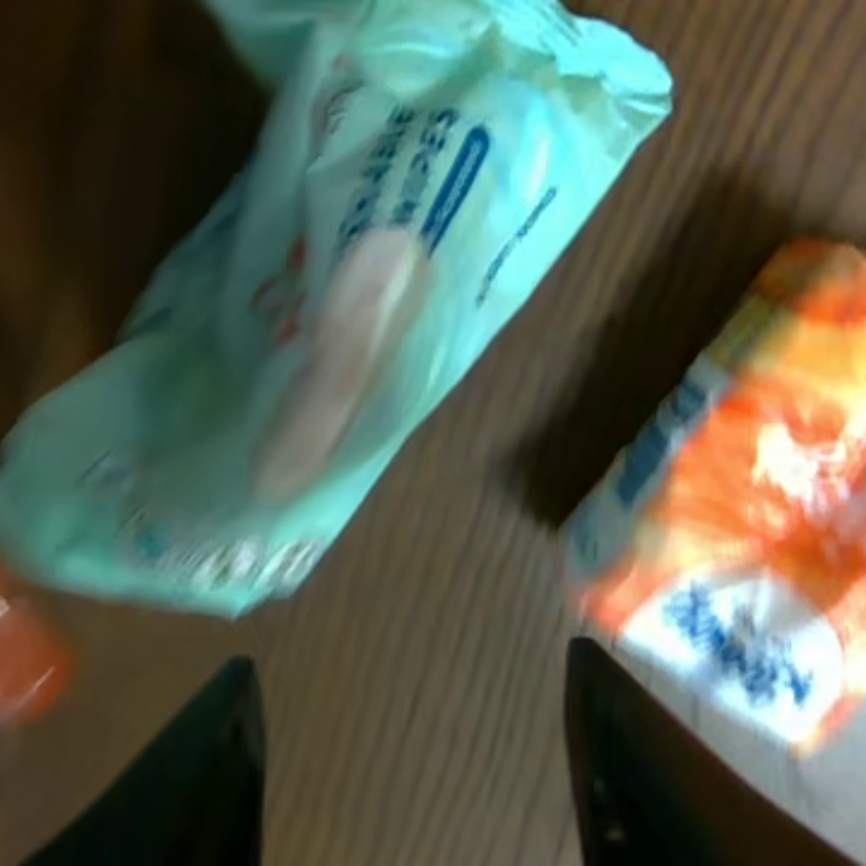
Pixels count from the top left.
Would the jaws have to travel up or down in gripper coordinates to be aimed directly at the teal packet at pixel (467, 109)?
Up.
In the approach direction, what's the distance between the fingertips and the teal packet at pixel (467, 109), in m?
0.037m.
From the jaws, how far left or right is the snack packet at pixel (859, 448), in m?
0.075m right.
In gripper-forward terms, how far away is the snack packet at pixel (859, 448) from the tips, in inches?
1.6in.
